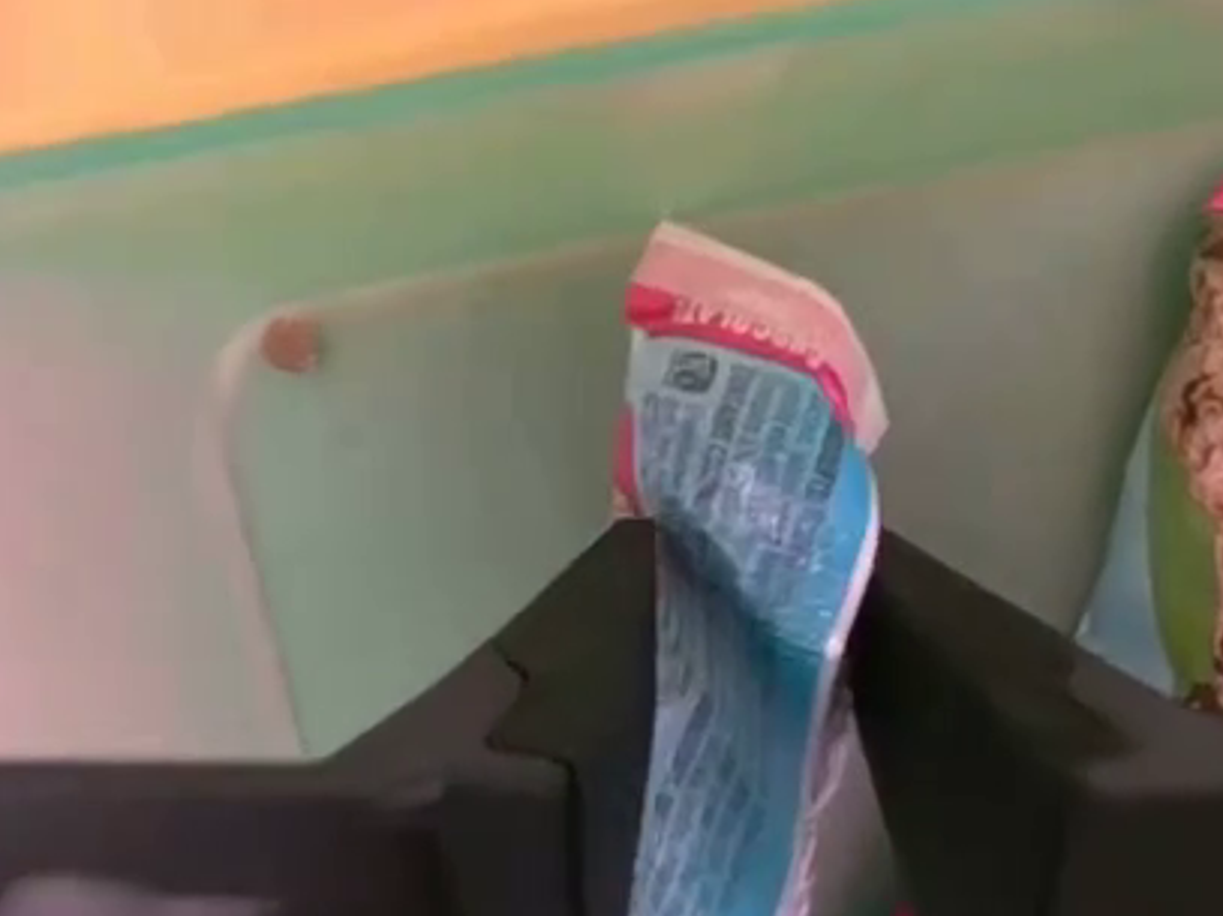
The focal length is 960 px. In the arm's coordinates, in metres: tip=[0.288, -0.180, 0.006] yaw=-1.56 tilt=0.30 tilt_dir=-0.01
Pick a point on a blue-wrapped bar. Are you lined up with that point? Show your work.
Blue-wrapped bar: at (746, 536)
Going straight down, the gripper lands at: (749, 592)
Gap right in the image ≈ -0.002 m
Gap up in the image ≈ 0.009 m
Image right, in the arm's axes = (cos(yaw), sin(yaw)) = (cos(-1.56), sin(-1.56)) = (0.011, -1.000)
Image up, in the arm's axes = (-sin(yaw), cos(yaw)) = (1.000, 0.011)
Move = gap right × image right + gap up × image up = -0.002 × (0.011, -1.000) + 0.009 × (1.000, 0.011) = (0.009, 0.002) m
New position = tip + move = (0.288, -0.180) + (0.009, 0.002) = (0.297, -0.178) m
Length of the move = √(0.009² + 0.002²) = 0.009 m
Lined up (within 0.02 m)? 0.009 < 0.02, so yes
